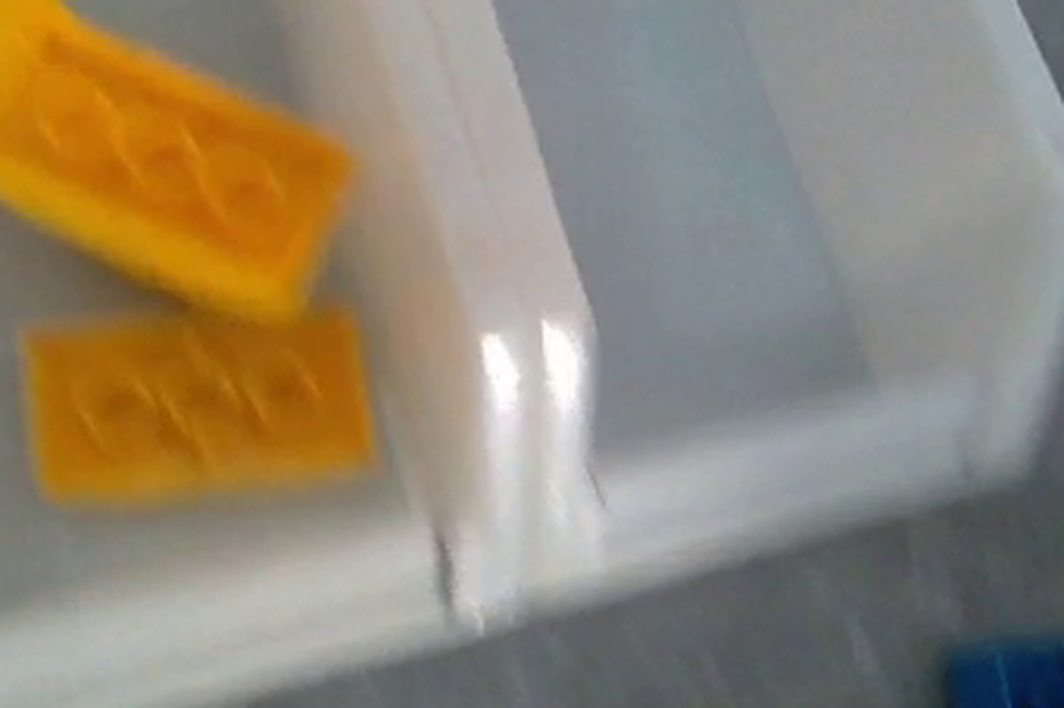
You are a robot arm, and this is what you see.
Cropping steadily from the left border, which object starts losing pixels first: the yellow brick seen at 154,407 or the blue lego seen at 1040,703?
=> The yellow brick
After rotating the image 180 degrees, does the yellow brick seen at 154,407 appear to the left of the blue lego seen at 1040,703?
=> No
